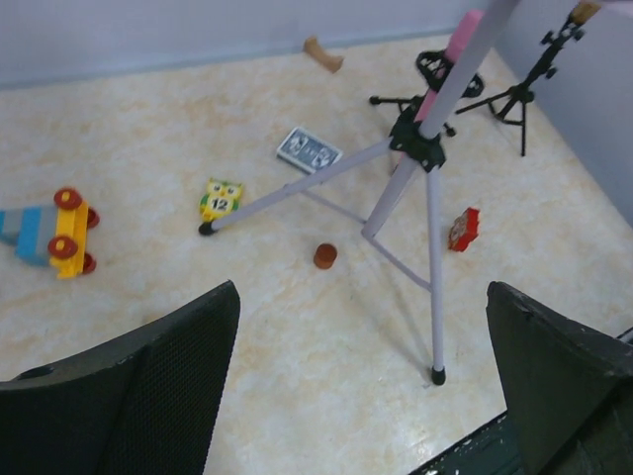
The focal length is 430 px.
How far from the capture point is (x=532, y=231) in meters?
0.72

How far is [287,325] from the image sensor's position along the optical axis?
1.879ft

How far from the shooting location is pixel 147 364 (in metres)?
0.09

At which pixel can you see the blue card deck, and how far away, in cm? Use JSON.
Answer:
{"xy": [309, 150], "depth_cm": 68.7}

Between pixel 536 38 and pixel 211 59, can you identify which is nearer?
pixel 211 59

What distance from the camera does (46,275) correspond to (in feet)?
1.81

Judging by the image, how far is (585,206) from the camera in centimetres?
76.8

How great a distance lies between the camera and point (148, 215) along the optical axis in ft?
2.00

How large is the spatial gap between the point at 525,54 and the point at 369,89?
0.43 m

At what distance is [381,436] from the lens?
0.53 meters

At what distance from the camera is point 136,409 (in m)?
0.09

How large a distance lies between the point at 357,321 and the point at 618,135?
0.67 m

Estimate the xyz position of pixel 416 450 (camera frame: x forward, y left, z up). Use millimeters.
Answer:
(525, -127, -269)

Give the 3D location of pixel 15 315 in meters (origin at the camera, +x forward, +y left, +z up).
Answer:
(0.526, 0.343, -0.089)

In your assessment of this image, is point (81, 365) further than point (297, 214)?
No

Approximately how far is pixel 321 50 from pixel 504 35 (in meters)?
0.50

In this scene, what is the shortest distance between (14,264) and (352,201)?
449mm

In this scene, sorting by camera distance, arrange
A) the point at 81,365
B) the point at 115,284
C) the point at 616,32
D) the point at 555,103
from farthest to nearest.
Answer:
the point at 555,103
the point at 616,32
the point at 115,284
the point at 81,365
